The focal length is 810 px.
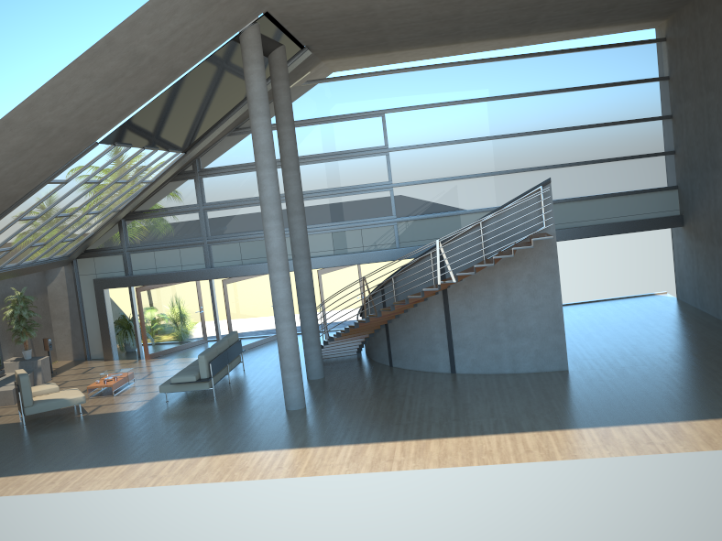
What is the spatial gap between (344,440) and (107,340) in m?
11.6

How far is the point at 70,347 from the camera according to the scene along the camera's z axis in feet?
74.8

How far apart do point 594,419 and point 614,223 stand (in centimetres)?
940

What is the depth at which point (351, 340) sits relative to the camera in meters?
17.6

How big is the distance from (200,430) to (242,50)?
22.0 ft

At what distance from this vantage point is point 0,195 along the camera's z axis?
549 inches

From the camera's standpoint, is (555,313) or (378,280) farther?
(378,280)

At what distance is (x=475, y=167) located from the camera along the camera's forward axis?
20.5 m

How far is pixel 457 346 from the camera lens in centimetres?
1609

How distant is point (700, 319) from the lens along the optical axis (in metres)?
18.9

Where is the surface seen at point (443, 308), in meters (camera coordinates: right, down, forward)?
(1.63, 0.74, 16.13)

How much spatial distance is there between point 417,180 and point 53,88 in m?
10.9

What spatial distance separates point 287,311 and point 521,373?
15.3ft

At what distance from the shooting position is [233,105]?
18349 millimetres

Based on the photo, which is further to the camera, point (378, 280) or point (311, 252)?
point (378, 280)

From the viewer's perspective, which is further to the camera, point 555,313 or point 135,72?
point 555,313

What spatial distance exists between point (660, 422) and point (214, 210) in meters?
12.8

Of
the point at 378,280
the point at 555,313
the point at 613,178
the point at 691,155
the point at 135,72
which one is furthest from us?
the point at 378,280

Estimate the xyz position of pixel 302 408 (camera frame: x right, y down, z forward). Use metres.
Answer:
(-1.06, 2.52, 14.79)

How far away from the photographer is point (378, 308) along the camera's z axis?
1759 cm

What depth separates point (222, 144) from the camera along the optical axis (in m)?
20.8

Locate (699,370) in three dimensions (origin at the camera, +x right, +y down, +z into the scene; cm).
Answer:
(593, 175, 1450)

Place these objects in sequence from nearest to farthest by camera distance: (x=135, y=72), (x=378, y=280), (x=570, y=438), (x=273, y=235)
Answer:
1. (x=570, y=438)
2. (x=135, y=72)
3. (x=273, y=235)
4. (x=378, y=280)
